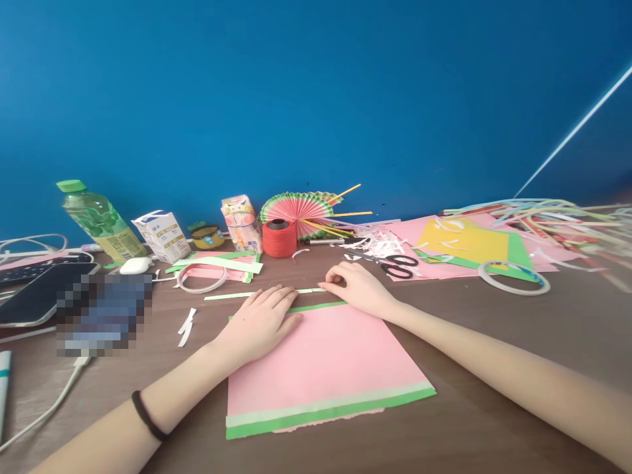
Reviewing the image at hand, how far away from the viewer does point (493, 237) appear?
0.521 m

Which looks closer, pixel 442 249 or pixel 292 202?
pixel 292 202

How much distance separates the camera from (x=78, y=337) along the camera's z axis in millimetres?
231

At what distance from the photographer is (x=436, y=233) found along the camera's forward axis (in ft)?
1.721

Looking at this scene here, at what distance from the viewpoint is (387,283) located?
0.390 metres

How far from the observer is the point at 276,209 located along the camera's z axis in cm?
40.3

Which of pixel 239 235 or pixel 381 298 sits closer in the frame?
pixel 381 298

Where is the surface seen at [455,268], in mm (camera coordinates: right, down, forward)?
(247, 76, 428)

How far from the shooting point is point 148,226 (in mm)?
307

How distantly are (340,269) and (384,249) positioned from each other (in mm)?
150

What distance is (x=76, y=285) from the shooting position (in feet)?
0.908

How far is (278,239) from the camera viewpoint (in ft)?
1.271

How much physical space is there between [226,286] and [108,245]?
245mm

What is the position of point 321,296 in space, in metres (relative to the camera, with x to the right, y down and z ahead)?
(0.008, 0.128, 0.341)

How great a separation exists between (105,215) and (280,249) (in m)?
0.311

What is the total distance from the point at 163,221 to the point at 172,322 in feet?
0.718

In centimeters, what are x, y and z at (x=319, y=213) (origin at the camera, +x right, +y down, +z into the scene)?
(0.4, -6.2, 42.0)

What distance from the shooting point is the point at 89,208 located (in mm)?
283

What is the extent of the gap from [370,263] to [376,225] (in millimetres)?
169

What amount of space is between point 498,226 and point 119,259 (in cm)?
82.0
